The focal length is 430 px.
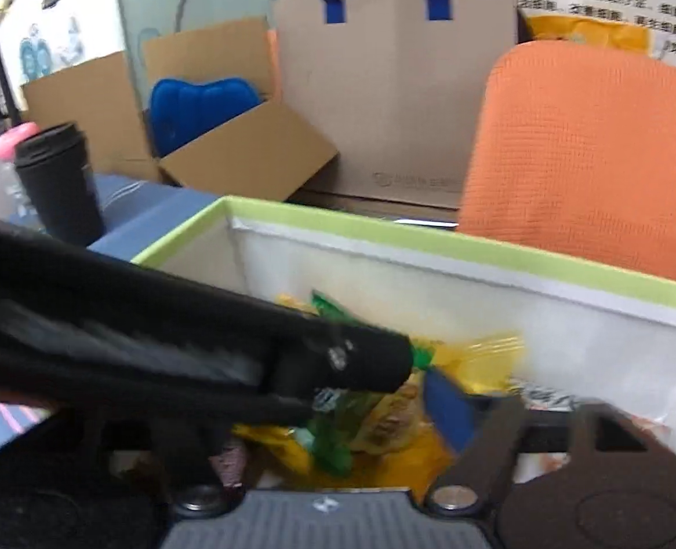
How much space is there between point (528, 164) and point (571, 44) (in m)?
0.18

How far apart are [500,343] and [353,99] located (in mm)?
614

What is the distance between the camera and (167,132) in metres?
0.86

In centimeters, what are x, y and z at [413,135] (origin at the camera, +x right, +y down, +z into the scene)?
(12.5, -23.1, 68.7)

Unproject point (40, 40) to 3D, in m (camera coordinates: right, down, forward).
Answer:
(-1.534, -1.206, 1.592)

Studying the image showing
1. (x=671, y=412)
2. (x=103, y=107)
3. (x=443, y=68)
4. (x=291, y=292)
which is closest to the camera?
(x=671, y=412)

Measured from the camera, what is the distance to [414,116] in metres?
0.67

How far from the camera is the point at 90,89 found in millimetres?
492

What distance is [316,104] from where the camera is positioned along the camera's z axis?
2.398ft

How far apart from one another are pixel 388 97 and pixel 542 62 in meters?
0.28

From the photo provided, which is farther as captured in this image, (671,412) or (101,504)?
(671,412)

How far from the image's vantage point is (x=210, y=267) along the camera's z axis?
0.25m

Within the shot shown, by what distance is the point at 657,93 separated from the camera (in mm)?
396

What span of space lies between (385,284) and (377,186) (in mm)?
566

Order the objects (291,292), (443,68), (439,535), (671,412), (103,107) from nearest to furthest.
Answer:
(439,535) < (671,412) < (291,292) < (103,107) < (443,68)

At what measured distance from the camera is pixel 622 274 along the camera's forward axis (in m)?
0.16

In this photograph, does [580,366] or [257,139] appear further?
[257,139]

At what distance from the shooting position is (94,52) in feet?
4.67

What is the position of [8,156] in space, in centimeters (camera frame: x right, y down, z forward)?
(-39.2, -14.0, 39.0)

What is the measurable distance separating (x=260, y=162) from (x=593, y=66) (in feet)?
1.62

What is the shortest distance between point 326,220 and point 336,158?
1.895ft

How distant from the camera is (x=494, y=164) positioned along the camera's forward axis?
0.52 metres

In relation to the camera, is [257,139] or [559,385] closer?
[559,385]
